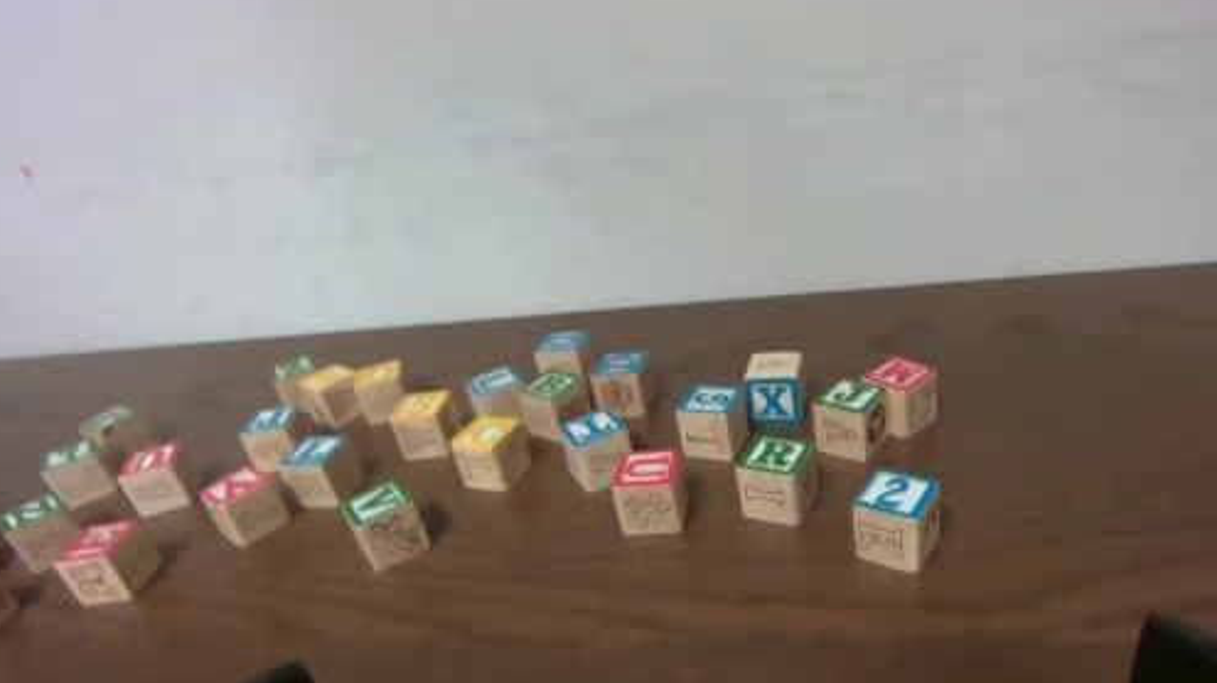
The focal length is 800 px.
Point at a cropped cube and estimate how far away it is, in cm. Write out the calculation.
Pixel: (901, 374)
Edge pixels: (892, 359), (925, 425)
Span in the image = sqrt((925 - 892)^2 + (425 - 359)^2) = 74 px
Physical span ≈ 4.0 cm
Distance = focal length * physical span / span in the image = 800 * 4.0 / 74 = 43.2 cm
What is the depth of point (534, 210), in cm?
61.4
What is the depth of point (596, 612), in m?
0.352
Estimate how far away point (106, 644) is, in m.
0.382
